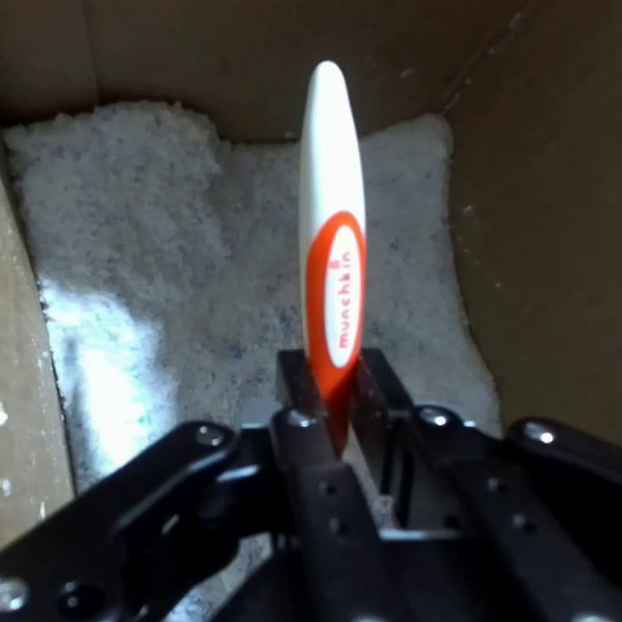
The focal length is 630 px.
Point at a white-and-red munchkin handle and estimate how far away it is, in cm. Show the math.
Location: (332, 187)
Edge pixels: (301, 255), (365, 254)
Apparent span = sqrt((365 - 301)**2 + (255 - 254)**2) = 64 px
Real span ~ 1.5 cm
Depth = focal length * real span / apparent span = 630 * 1.5 / 64 = 14.8 cm
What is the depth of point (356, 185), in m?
0.149
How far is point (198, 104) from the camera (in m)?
0.194
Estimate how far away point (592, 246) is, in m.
0.166
